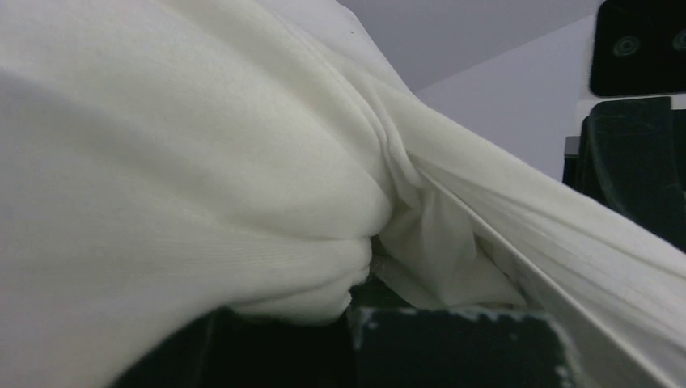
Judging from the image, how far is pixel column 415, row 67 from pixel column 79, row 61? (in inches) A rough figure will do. Approx. 26 in.
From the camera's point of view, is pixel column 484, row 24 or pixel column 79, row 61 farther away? Pixel column 484, row 24.
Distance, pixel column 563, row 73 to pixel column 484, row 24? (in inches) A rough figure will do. Approx. 7 in.
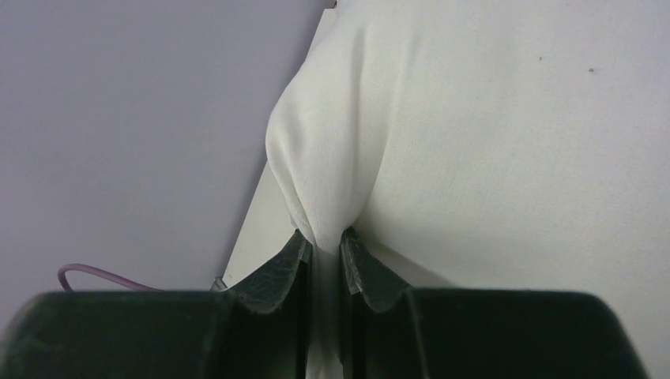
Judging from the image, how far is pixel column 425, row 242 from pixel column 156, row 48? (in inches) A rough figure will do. Approx. 25 in.
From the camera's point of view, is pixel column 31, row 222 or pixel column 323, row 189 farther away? Pixel column 31, row 222.
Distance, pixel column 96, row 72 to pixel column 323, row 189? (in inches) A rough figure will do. Approx. 24 in.
